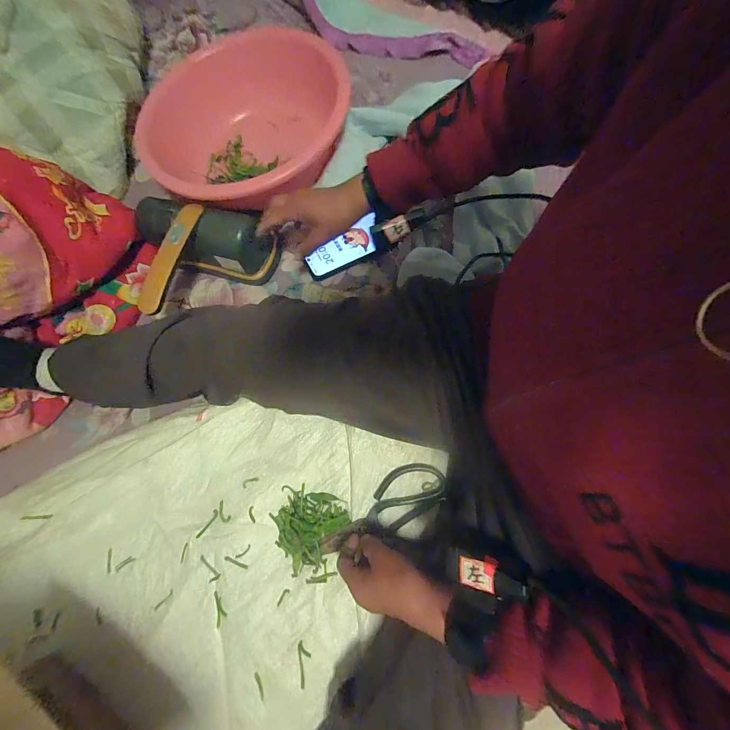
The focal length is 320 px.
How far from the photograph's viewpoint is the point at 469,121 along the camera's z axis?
0.985 ft

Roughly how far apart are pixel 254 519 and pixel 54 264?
16.93 inches

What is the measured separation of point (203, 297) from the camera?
1.711ft

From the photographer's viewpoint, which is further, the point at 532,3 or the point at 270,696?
the point at 532,3

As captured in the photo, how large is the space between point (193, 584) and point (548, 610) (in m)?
0.41

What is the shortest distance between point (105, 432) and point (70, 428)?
0.05 meters

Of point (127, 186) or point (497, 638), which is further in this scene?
point (127, 186)

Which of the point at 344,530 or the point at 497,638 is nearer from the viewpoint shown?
the point at 497,638

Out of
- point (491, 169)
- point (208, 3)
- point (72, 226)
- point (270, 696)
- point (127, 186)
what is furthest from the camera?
point (208, 3)

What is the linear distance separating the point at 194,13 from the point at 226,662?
1214 millimetres

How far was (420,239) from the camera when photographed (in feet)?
1.68

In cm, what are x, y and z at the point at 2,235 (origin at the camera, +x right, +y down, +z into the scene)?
(-43.4, -15.6, 38.6)

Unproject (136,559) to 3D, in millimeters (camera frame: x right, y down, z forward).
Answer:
(-301, 257, 424)

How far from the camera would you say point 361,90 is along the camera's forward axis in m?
0.64

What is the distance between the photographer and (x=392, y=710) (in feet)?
1.01

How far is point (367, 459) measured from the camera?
1.399 ft

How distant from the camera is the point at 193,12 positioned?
0.72 meters

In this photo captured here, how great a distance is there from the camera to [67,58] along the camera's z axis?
0.52m

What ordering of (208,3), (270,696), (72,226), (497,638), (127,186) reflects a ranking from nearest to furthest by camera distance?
(497,638) < (270,696) < (72,226) < (127,186) < (208,3)

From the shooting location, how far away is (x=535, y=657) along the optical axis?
247 mm

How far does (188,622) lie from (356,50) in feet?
3.43

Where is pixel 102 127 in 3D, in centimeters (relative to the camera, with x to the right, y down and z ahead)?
(-44.9, -40.7, 55.0)

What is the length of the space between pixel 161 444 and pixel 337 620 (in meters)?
0.33
